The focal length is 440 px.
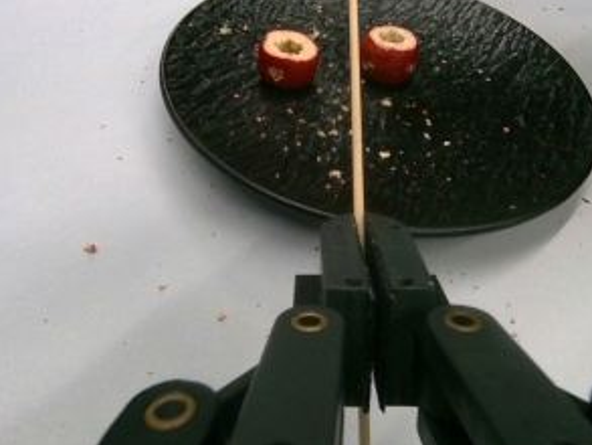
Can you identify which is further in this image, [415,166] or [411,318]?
[415,166]

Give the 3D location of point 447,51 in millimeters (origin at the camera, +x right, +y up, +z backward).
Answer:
(87, 98, -248)

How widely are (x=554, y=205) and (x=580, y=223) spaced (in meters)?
0.038

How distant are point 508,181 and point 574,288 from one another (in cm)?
4.9

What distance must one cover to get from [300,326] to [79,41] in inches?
9.64

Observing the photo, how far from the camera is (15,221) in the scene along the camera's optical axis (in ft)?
0.557

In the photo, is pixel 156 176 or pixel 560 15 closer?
pixel 156 176

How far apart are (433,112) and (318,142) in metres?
0.066

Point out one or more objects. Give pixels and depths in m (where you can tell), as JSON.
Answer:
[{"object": "plate", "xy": [496, 136], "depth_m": 0.203}, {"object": "thin wooden skewer", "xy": [356, 106]}]

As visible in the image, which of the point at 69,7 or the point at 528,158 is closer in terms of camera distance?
the point at 528,158

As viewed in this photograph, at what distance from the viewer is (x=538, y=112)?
211 millimetres

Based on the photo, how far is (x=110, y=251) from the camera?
16.4 centimetres

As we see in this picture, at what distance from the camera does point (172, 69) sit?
198 millimetres

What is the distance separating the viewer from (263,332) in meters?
0.147

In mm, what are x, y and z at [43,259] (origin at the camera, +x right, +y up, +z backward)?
(-90, -13, -160)

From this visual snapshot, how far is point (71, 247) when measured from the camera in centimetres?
16.4

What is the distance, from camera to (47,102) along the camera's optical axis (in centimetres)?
21.4

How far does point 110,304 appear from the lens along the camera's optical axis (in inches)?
5.94
